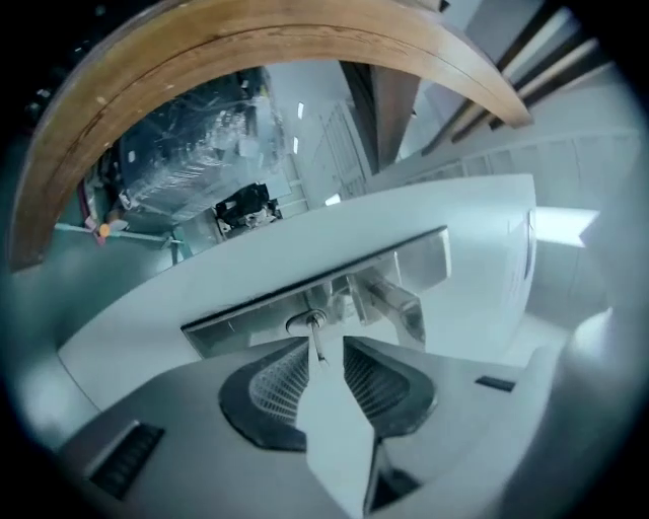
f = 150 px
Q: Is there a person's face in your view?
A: No, there isn't.
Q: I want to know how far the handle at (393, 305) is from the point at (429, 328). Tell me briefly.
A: Approximately 13.8 centimeters.
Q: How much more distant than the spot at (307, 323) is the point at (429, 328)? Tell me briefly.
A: By about 5.5 centimeters.
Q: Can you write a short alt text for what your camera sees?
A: A fisheye view of a robot gripper facing a white panel with a shiny metal plate, below a curved band of brown wood.
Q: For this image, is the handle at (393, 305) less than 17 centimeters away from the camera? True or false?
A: True
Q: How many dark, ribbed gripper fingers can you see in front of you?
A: There are two dark, ribbed gripper fingers.
